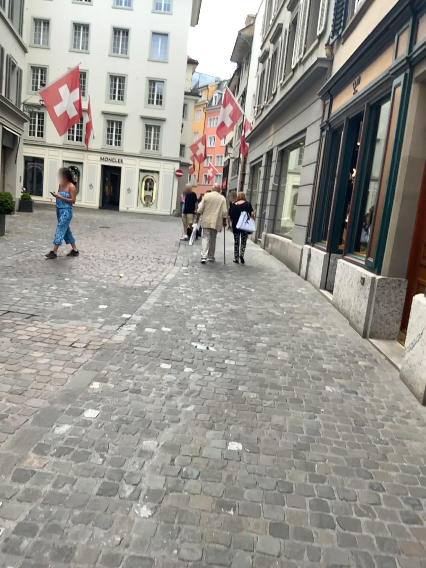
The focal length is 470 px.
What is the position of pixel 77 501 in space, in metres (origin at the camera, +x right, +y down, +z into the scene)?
(-0.59, 0.99, 2.10)

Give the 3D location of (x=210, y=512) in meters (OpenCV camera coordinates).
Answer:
(-0.01, 1.04, 2.11)

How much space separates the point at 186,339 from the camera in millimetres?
4566

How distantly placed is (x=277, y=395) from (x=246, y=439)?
2.43ft

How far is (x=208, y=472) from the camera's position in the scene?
241 cm

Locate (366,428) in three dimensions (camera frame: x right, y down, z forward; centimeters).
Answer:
(100, 97, 308)

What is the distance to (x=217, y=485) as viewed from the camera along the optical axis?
231cm

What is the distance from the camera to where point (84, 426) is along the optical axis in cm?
273

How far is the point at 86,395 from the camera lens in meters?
3.12

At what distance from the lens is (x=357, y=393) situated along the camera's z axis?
144 inches

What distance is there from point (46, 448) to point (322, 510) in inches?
55.3

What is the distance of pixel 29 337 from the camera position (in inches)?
161

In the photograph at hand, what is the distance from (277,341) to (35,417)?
2631 mm

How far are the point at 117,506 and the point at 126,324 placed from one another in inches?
110

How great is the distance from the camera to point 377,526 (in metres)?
2.13

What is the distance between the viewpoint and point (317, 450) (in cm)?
273

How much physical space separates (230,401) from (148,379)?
0.65m
